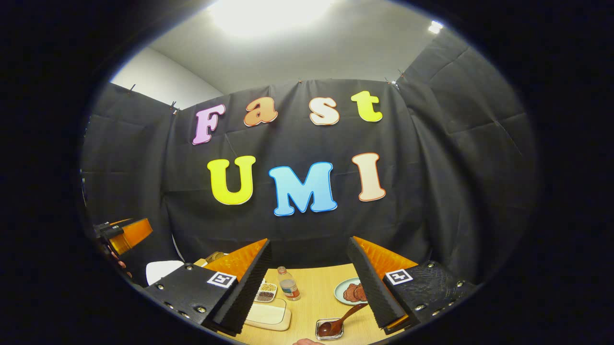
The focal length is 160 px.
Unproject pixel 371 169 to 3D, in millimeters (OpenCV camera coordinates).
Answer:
(368, -35, 843)

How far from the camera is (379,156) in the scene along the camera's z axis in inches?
33.84

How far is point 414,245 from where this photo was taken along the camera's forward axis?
2.303 feet

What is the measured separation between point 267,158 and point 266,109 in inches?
15.58

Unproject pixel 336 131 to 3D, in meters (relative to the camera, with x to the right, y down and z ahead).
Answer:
(0.175, -0.301, 0.898)

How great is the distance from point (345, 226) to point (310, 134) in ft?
2.073

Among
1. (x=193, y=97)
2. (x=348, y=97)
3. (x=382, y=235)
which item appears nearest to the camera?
(x=382, y=235)

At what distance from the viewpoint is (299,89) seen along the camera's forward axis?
0.974 meters

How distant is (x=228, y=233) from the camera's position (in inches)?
31.30

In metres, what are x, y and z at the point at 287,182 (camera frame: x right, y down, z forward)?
(-0.113, 0.044, 0.846)

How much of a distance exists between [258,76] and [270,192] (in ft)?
8.025

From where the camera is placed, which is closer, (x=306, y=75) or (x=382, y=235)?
(x=382, y=235)

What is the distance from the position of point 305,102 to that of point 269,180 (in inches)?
24.98

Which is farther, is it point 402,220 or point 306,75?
point 306,75

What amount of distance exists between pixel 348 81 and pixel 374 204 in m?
1.066

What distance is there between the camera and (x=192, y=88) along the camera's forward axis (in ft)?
5.306

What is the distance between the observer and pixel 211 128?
88.7cm

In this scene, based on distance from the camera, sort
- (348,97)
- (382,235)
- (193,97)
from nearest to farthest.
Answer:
(382,235) → (348,97) → (193,97)

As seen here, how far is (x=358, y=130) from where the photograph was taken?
2.952ft

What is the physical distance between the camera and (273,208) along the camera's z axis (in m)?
0.827

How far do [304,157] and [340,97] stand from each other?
579mm

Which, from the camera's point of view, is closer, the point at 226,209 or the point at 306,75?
the point at 226,209

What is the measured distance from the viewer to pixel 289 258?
0.783m
